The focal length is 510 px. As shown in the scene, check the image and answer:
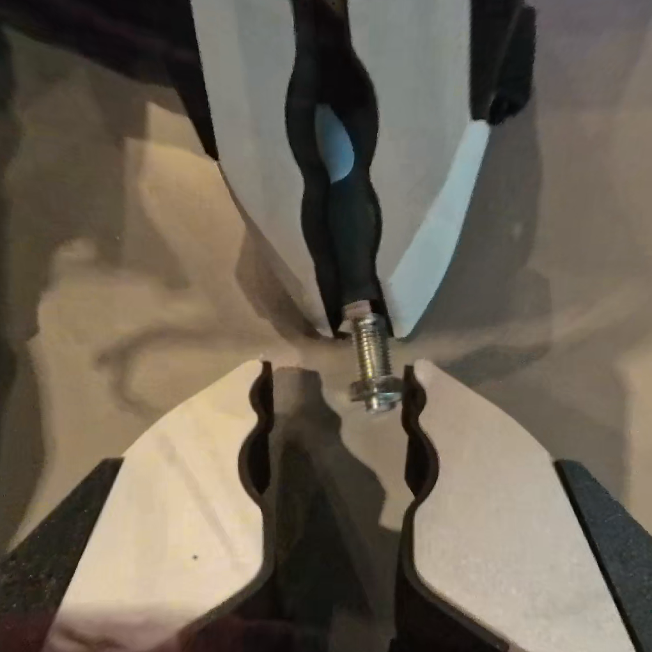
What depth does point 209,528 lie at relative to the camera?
7.4 cm

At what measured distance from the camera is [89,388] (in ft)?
0.538

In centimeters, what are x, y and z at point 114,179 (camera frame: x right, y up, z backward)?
(-7.7, 5.0, -20.2)

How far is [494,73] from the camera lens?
117 mm

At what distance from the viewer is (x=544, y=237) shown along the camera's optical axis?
16.9cm

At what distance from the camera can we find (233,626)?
0.202 ft

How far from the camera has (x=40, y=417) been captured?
0.162 metres

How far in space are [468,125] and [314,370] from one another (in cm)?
7.6

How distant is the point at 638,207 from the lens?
0.556 ft

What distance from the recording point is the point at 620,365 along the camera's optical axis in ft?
0.479

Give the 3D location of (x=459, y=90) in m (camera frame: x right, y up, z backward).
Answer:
(0.029, 0.048, -0.120)

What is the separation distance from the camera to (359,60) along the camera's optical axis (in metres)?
0.127

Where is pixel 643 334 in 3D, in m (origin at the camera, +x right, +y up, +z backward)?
(0.093, -0.004, -0.150)
